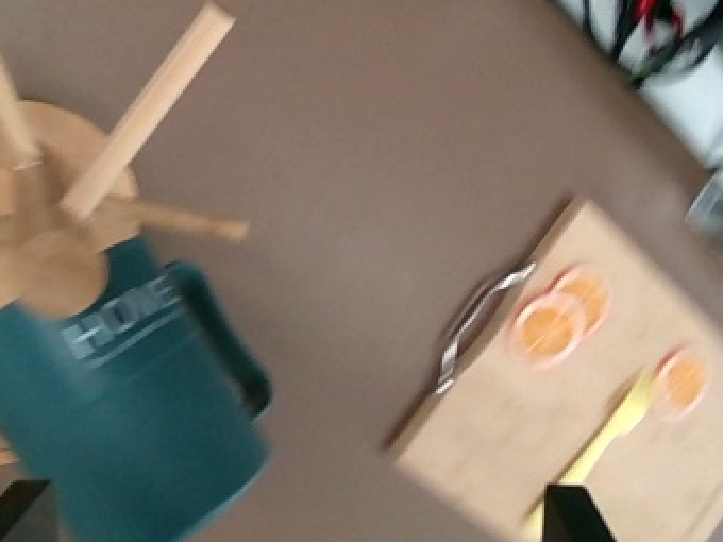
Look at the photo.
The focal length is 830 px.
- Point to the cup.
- column 124, row 436
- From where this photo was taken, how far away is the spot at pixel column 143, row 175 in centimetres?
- 50.4 cm.
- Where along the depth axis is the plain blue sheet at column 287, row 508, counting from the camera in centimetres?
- I'd need a view that shows the plain blue sheet, and this one doesn't.
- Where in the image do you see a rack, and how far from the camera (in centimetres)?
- I can't tell, because I don't see any rack.
